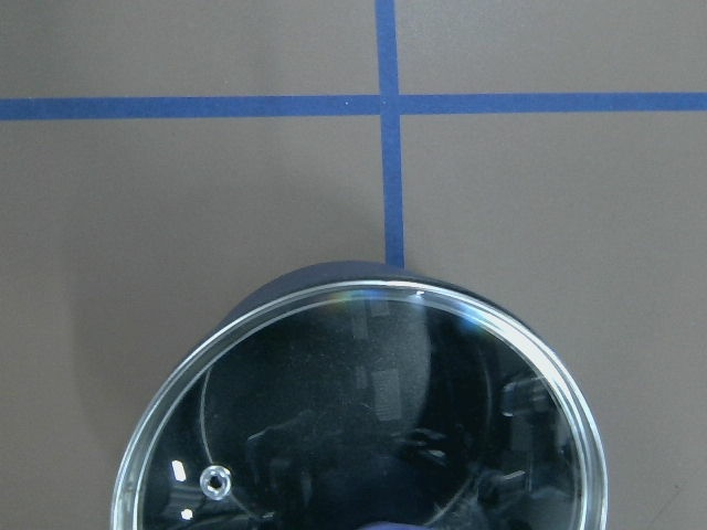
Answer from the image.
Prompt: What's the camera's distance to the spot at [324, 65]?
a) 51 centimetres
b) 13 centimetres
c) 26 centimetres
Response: c

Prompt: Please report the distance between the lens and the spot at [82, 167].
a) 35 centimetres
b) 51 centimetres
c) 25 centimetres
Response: c

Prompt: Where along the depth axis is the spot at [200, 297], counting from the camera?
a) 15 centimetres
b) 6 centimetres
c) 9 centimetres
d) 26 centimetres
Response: d

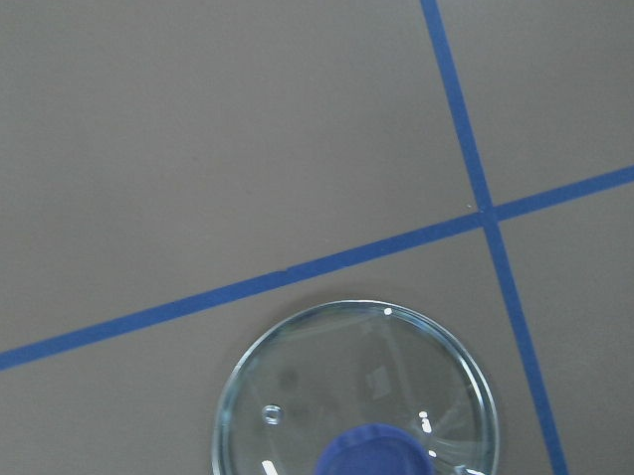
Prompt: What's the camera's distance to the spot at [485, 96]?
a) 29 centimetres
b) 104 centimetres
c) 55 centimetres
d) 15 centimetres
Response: a

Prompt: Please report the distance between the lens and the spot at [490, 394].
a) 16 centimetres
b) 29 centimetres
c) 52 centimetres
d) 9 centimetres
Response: b

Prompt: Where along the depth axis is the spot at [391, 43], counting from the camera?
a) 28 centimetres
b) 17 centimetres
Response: a

